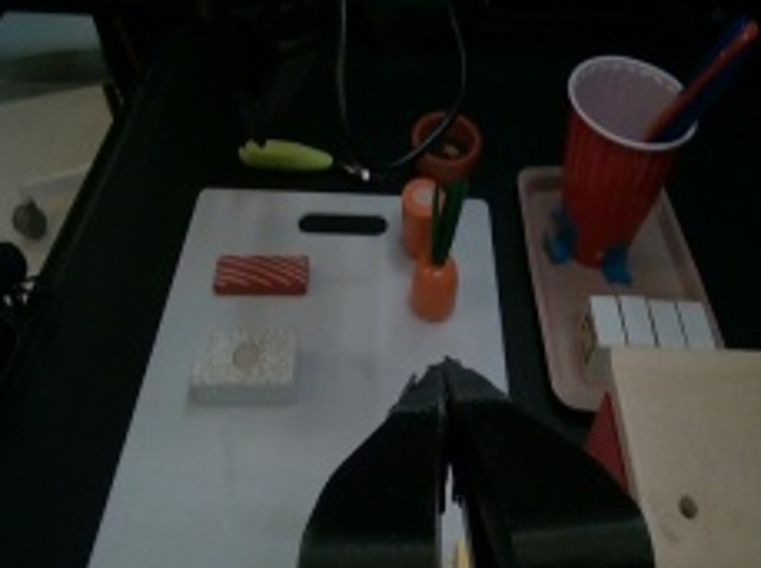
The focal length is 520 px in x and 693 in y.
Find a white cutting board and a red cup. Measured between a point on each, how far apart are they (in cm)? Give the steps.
White cutting board: at (204, 499), depth: about 34.0 cm
Red cup: at (613, 181), depth: about 40.7 cm
Gap in the image plane: about 33.8 cm
Depth gap = 40.7 - 34.0 = 6.7 cm
Distance = sqrt(gap in the image plane^2 + depth gap^2) = sqrt(33.8^2 + 6.7^2) = 34.5 cm
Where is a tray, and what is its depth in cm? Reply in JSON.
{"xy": [662, 264], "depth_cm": 48.5}
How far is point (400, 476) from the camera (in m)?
0.088
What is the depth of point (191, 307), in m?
0.423
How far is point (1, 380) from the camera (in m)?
0.369
